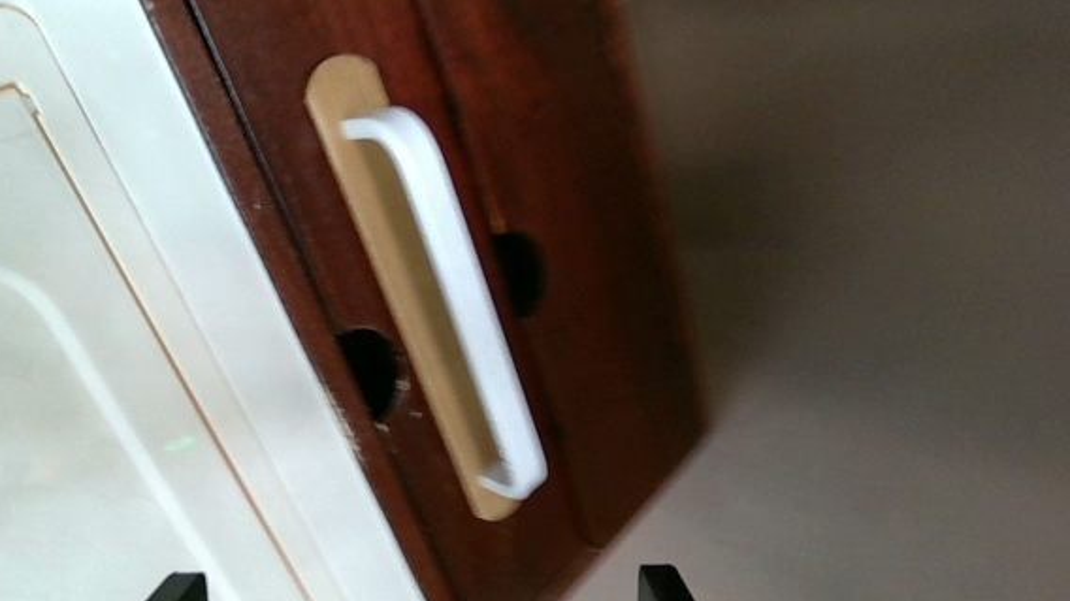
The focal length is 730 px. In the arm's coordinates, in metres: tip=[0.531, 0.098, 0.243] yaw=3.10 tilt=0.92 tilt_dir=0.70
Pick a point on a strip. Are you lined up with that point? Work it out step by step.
Strip: at (383, 281)
Spot straight below the gripper: (858, 141)
Offset right in the picture ≈ -0.103 m
Offset up in the picture ≈ -0.028 m
Picture right, in the arm's axes = (cos(yaw), sin(yaw)) = (cos(3.10), sin(3.10)) = (-0.999, 0.042)
Picture up, in the arm's axes = (-sin(yaw), cos(yaw)) = (-0.042, -0.999)
Move = offset right × picture right + offset up × picture up = -0.103 × (-0.999, 0.042) + (-0.028) × (-0.042, -0.999) = (0.104, 0.024) m
Target = tip + move = (0.531, 0.098) + (0.104, 0.024) = (0.635, 0.122) m
Length of the move = √(0.104² + 0.024²) = 0.107 m
Lined up (within 0.02 m)? 0.107 ≥ 0.02, so no
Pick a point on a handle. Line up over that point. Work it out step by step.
Handle: at (471, 292)
Spot straight below the gripper: (858, 141)
Offset right in the picture ≈ -0.070 m
Offset up in the picture ≈ -0.025 m
Picture right, in the arm's axes = (cos(yaw), sin(yaw)) = (cos(3.10), sin(3.10)) = (-0.999, 0.042)
Picture up, in the arm's axes = (-sin(yaw), cos(yaw)) = (-0.042, -0.999)
Move = offset right × picture right + offset up × picture up = -0.070 × (-0.999, 0.042) + (-0.025) × (-0.042, -0.999) = (0.071, 0.022) m
Target = tip + move = (0.531, 0.098) + (0.071, 0.022) = (0.602, 0.120) m
Length of the move = √(0.071² + 0.022²) = 0.074 m
Lined up before the move (within 0.02 m)? 0.074 ≥ 0.02, so no
